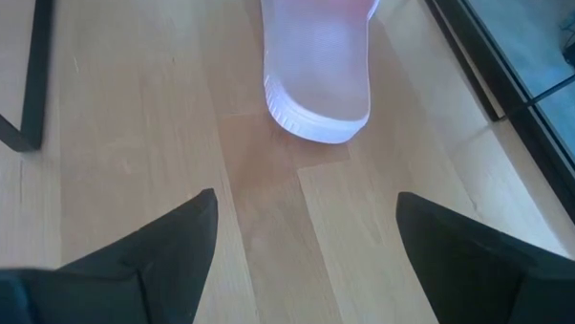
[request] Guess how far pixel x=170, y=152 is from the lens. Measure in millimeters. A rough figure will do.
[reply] approximately 199 mm
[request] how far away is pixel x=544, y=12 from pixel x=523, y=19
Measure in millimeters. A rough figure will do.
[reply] approximately 284 mm
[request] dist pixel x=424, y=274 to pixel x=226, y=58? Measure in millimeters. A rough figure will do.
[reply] approximately 210 mm
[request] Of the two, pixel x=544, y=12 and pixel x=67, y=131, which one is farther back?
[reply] pixel x=544, y=12
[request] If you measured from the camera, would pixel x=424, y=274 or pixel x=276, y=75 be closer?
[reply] pixel x=424, y=274
